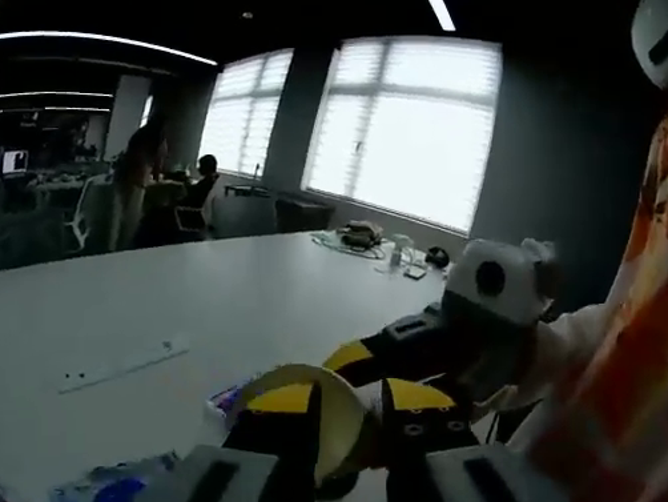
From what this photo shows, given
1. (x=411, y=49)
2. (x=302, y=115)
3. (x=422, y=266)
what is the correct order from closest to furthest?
(x=422, y=266)
(x=411, y=49)
(x=302, y=115)

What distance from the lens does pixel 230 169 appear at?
3591 mm

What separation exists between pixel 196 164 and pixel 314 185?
8.077 ft

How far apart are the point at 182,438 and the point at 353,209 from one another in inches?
97.08

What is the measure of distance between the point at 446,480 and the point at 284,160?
3.204m

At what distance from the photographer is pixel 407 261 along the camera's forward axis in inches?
57.94

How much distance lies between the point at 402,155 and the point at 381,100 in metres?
0.608

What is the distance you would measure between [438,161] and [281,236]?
1.514m

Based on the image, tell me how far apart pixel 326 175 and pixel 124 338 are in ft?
8.460

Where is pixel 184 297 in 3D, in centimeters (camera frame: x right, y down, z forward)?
(-39.3, 11.9, 65.4)

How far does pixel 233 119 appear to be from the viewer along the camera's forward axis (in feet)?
11.551

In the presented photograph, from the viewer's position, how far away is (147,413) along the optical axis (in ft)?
0.980

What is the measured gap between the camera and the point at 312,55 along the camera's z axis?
2.694 m

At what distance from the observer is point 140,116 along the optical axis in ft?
13.099

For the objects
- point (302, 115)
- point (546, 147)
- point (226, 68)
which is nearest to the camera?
point (546, 147)

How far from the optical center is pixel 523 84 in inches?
62.52

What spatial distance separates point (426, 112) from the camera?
7.102 feet

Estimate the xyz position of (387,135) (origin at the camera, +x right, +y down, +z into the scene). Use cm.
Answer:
(48.4, -106.9, 240.0)

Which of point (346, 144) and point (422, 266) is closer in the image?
point (422, 266)

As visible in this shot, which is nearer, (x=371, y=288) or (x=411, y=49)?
(x=371, y=288)

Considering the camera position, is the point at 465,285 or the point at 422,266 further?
the point at 422,266

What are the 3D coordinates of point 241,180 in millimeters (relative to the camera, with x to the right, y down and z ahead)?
(-1196, -907, 3407)

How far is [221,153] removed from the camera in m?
3.686
